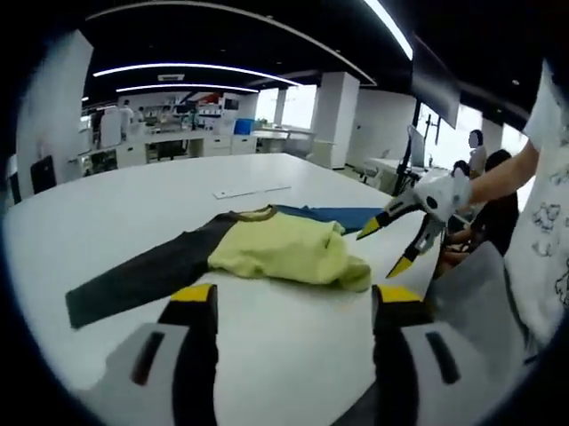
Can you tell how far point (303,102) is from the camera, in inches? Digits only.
217.5
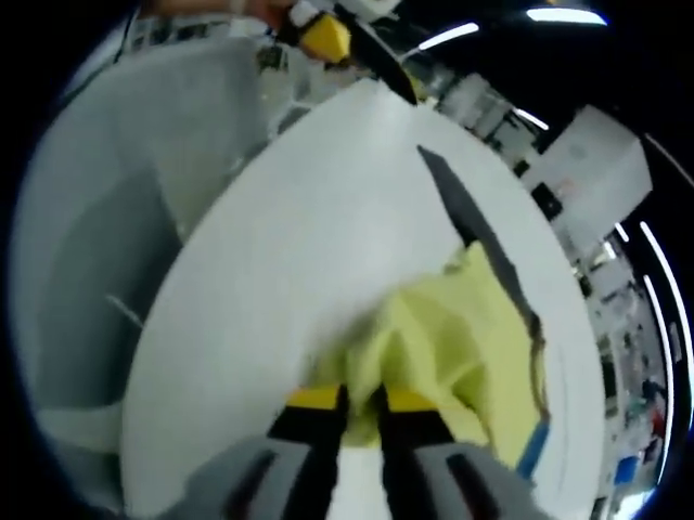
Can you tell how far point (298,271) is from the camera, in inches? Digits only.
6.8
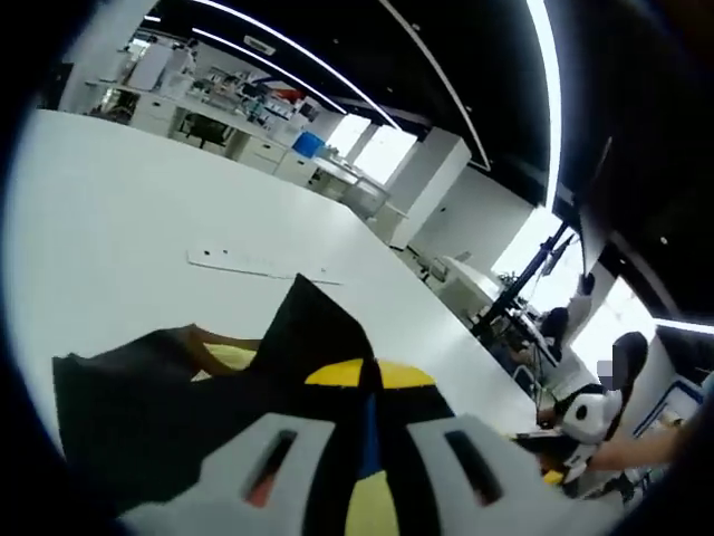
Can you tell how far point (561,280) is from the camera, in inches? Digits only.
136.5
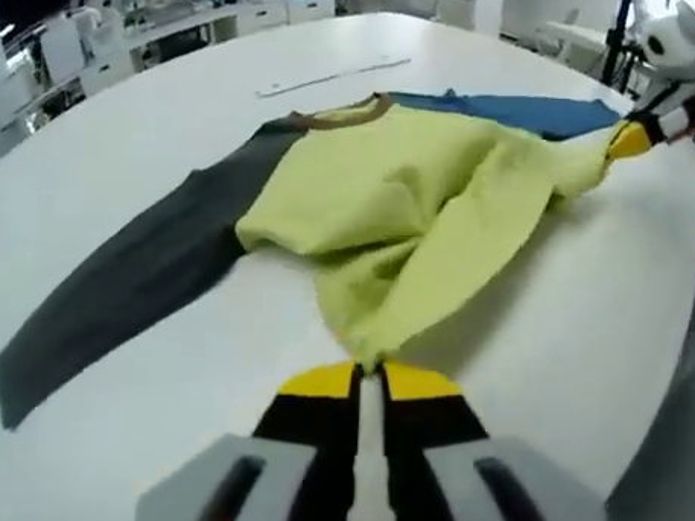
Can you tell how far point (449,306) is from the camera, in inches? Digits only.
6.0
